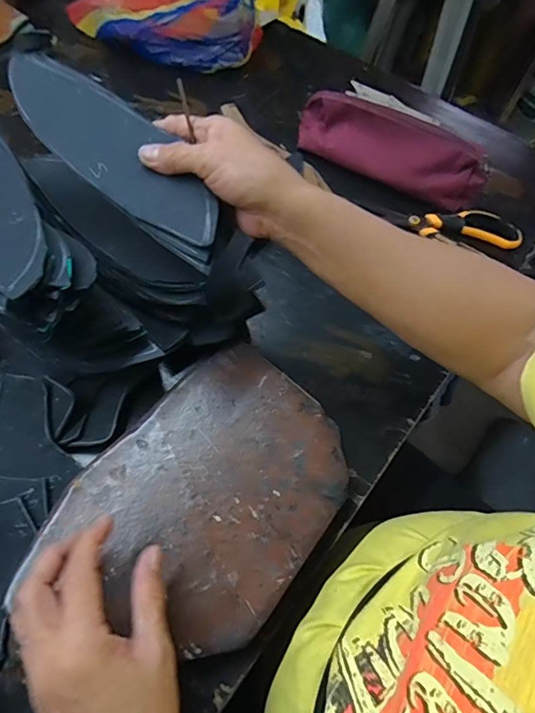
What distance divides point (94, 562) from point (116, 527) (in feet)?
0.232

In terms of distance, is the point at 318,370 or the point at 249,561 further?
the point at 318,370

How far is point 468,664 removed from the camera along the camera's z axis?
0.224m

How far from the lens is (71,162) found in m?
0.335

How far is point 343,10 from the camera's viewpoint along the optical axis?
1.728m

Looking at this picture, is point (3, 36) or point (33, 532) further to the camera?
point (3, 36)

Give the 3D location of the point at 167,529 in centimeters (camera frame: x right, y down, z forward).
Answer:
(-7.7, 13.2, 34.6)

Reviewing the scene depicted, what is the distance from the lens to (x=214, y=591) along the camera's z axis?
33.0 cm

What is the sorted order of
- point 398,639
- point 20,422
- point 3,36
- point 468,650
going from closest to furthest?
point 468,650, point 398,639, point 20,422, point 3,36

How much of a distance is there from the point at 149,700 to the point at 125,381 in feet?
0.785

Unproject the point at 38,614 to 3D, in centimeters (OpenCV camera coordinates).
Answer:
(-12.9, 14.5, 25.4)

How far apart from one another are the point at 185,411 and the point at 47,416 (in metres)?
0.112

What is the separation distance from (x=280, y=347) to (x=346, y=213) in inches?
6.63

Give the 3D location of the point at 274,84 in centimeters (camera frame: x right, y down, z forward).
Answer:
(0.9, -40.2, 65.4)

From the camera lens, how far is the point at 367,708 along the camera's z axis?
0.840 feet

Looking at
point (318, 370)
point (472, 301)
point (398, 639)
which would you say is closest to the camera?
point (398, 639)

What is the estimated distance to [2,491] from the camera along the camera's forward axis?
0.346 m

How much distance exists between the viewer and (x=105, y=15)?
643mm

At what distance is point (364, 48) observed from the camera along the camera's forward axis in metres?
1.770

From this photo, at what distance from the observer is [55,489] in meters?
0.361

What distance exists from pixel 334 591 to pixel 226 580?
0.089 m

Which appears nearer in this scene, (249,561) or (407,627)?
(407,627)

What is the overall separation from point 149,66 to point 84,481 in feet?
1.972
